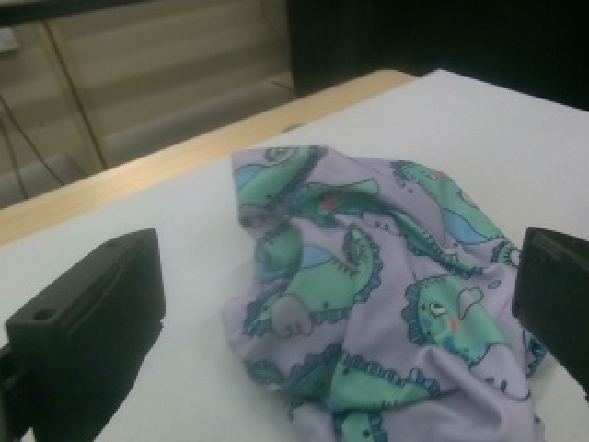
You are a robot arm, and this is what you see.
how far apart the cloth at (321, 201) and point (485, 196)
Roughly is fine. 209mm
Need depth of the cloth at (321, 201) from the camera. Roughly is fine. 209mm
Estimate depth: point (19, 304). Roughly is fine. 278mm
